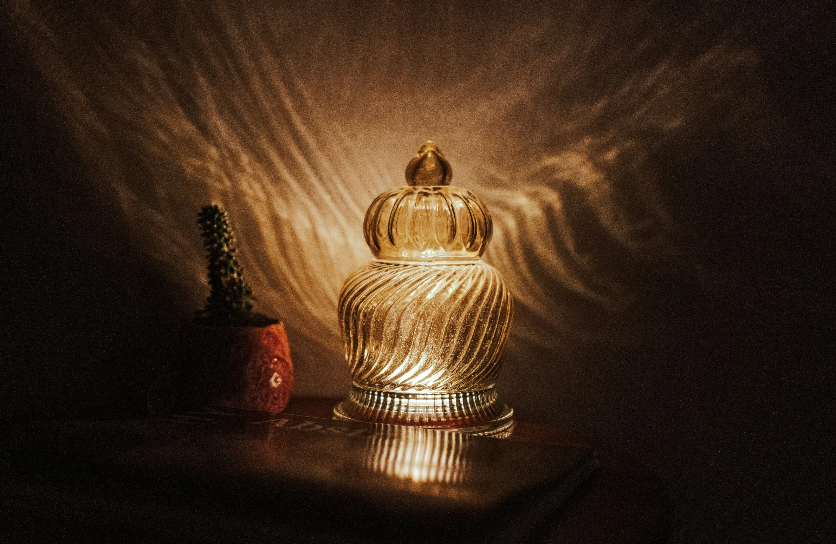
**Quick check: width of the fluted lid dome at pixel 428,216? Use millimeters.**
Approximately 82 mm

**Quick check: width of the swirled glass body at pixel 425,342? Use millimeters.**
Approximately 114 mm

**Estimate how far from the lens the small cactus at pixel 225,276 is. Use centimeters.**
Approximately 71.9 cm

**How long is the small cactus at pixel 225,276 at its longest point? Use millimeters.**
Approximately 83 mm

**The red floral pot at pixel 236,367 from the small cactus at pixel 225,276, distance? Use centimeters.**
Approximately 6.2 cm

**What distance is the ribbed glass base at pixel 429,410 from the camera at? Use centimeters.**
Approximately 69.7 cm

